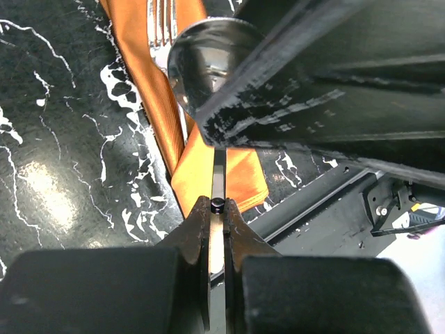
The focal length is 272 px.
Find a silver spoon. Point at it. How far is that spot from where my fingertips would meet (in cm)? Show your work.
Where the fingertips would meet: at (220, 204), depth ≈ 14.9 cm
Silver spoon: at (208, 59), depth ≈ 8.8 cm
Forward = object depth − fingertip depth = 8.8 − 14.9 = -6.1 cm
Right of the fingertips ≈ -0.3 cm
Down from the fingertips ≈ -5.5 cm
Total distance = √(forward² + right² + down²) = √((-6.1)² + (-0.3)² + (-5.5)²) = 8.2 cm
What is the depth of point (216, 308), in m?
0.30
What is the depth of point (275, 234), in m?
0.33
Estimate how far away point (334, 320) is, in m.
0.03
